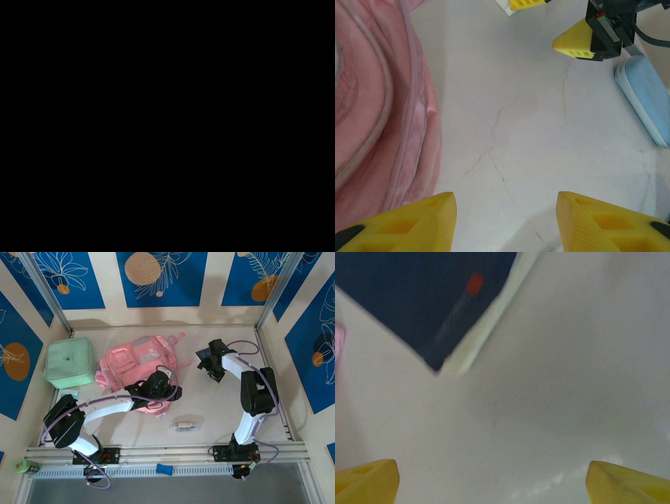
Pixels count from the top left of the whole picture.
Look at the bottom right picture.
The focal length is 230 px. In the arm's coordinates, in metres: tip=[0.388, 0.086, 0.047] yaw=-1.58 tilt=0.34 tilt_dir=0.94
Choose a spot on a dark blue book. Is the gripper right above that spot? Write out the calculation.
Dark blue book: pixel (421, 292)
Spot straight below the gripper: (508, 438)
Gap right in the picture ≈ -0.039 m
Gap up in the picture ≈ 0.073 m
Picture right, in the arm's axes = (cos(yaw), sin(yaw)) = (cos(-1.58), sin(-1.58)) = (-0.009, -1.000)
Picture up, in the arm's axes = (-sin(yaw), cos(yaw)) = (1.000, -0.009)
Move = gap right * picture right + gap up * picture up = -0.039 * (-0.009, -1.000) + 0.073 * (1.000, -0.009) = (0.073, 0.038) m
Goal = tip + move = (0.388, 0.086) + (0.073, 0.038) = (0.461, 0.124) m
Length of the move = sqrt(0.073^2 + 0.038^2) = 0.082 m
Lined up (within 0.02 m)? 0.082 >= 0.02, so no
